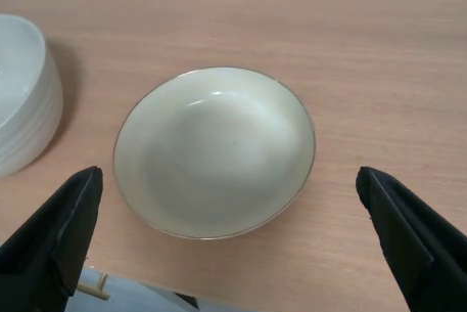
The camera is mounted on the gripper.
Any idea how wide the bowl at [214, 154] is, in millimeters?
Approx. 161 millimeters

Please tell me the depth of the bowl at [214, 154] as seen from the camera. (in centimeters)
Approx. 28.7 centimeters

